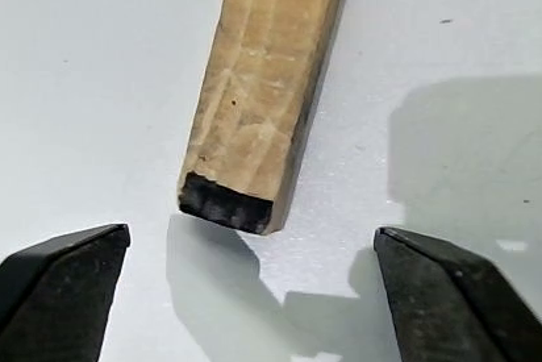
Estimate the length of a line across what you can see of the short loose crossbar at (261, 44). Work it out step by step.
Physical span: about 3.0 cm
Edges: (215, 32), (327, 62)
Span in the image = sqrt((327 - 215)^2 + (62 - 32)^2) = 116 px
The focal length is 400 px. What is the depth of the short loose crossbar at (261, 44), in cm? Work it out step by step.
Depth = focal length * physical span / span in the image = 400 * 3.0 / 116 = 10.3 cm
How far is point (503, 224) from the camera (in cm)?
10.0
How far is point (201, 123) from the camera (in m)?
0.10
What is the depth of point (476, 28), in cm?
10.1
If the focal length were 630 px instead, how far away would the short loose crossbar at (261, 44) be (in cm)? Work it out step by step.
Depth = focal length * physical span / span in the image = 630 * 3.0 / 116 = 16.3 cm
